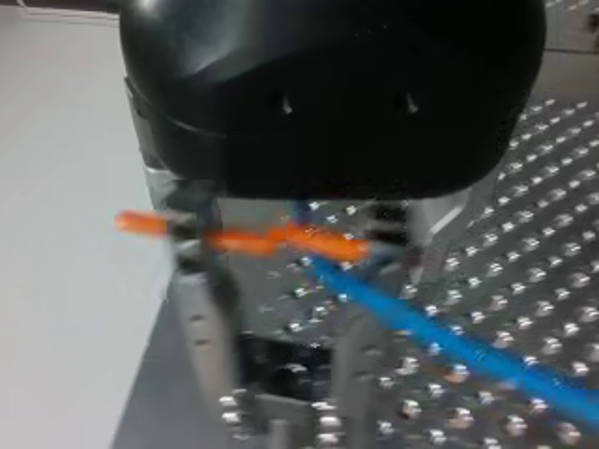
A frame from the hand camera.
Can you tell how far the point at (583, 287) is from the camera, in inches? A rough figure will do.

11 in

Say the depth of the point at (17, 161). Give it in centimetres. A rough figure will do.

34 cm

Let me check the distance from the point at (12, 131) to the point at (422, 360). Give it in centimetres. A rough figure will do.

29 cm

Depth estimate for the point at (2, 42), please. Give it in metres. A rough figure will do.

0.46 m

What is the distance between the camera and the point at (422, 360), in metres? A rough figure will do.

0.25 m

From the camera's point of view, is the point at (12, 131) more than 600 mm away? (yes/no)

No

